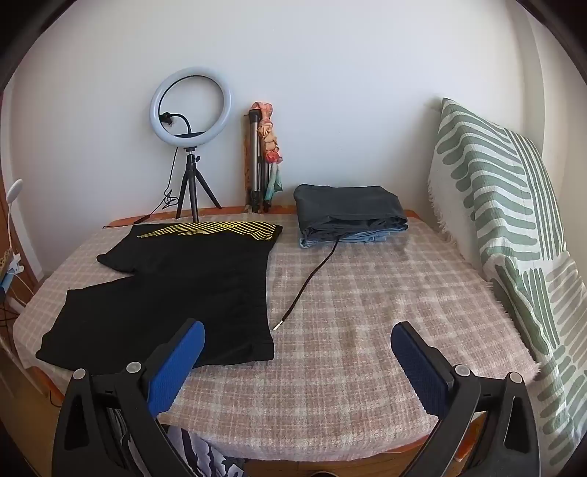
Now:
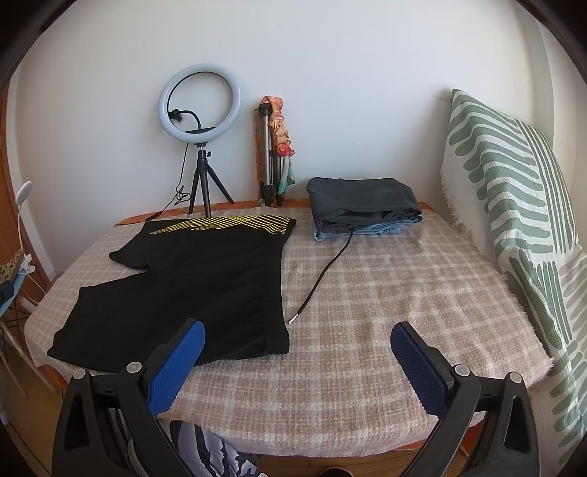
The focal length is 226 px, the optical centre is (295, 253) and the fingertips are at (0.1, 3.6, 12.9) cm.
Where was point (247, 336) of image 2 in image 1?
[233, 341]
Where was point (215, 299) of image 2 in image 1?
[201, 305]
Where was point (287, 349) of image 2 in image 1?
[272, 355]
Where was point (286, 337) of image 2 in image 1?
[271, 343]
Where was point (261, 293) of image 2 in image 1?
[246, 299]
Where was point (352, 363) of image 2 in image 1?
[336, 369]
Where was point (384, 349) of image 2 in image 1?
[368, 356]
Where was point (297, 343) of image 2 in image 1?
[282, 350]
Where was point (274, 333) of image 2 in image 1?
[259, 339]
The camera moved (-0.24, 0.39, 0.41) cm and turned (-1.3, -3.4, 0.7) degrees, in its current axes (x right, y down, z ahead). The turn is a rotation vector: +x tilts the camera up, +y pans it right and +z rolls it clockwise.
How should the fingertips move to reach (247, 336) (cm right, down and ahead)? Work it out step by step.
In image 1: (233, 341)
Lens distortion: small
Corrected for the turn = (233, 341) rotated by (1.3, 3.4, -0.7) degrees = (249, 335)
Parallax in x = 249 - 247 = 2 px, too small to triangulate
Estimated depth ≈ 27.3 cm
Right of the camera ≈ -6.1 cm
Down from the camera ≈ 10.6 cm
From the fingertips = (right, down, depth) - fingertips = (-6.1, 10.6, 27.3) - (0.1, 3.6, 12.9) = (-6.2, 7.0, 14.4) cm
Would the fingertips close on that exact spot? no
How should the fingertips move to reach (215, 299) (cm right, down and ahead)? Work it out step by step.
In image 1: (201, 305)
Lens distortion: small
Corrected for the turn = (201, 305) rotated by (1.3, 3.4, -0.7) degrees = (217, 300)
Parallax in x = 217 - 215 = 2 px, too small to triangulate
Estimated depth ≈ 34.1 cm
Right of the camera ≈ -12.7 cm
Down from the camera ≈ 7.4 cm
From the fingertips = (right, down, depth) - fingertips = (-12.7, 7.4, 34.1) - (0.1, 3.6, 12.9) = (-12.8, 3.8, 21.2) cm
Would the fingertips close on that exact spot? no
